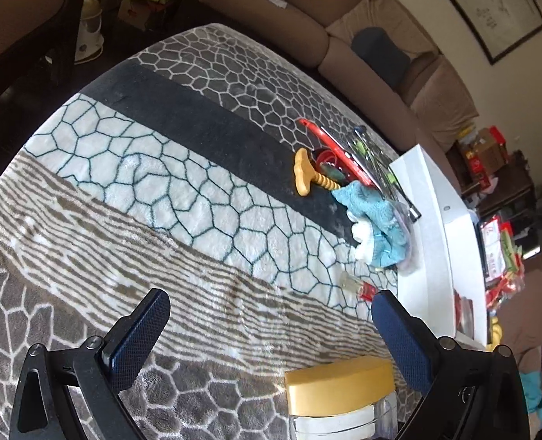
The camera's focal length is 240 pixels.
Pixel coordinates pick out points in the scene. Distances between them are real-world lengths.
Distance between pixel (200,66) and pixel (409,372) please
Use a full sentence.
A straight line from pixel (200,66) to pixel (409,372) would be 38.8 cm long.
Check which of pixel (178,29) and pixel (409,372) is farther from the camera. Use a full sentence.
Comparing pixel (178,29) with pixel (409,372), the object at greater depth is pixel (178,29).
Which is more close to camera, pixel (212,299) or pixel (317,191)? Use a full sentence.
Depth-wise, of pixel (212,299) and pixel (317,191), the nearer is pixel (212,299).
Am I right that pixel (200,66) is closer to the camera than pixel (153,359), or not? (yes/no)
No
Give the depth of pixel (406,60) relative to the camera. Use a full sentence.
Pixel (406,60) lies at roughly 99.5 cm from the camera.
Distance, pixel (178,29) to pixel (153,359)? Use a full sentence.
A straight line from pixel (178,29) to pixel (153,359) would be 115.6 cm long.
